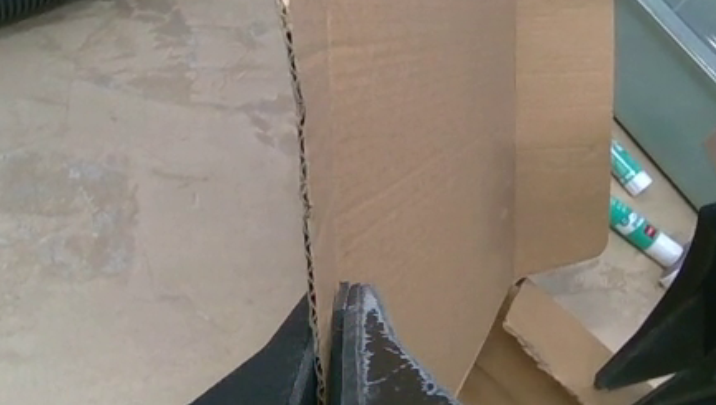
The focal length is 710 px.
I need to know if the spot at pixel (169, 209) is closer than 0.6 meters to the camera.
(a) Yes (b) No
(a)

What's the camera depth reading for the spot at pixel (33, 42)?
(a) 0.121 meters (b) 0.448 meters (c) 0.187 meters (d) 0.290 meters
(b)

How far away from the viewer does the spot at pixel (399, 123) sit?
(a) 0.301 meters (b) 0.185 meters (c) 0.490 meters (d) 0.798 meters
(b)

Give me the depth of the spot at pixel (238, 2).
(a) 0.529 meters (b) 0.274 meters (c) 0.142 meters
(a)

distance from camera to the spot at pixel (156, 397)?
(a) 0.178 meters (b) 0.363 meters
(b)

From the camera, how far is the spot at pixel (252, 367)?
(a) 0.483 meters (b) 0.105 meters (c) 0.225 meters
(b)

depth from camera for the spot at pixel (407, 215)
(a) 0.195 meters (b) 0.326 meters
(a)

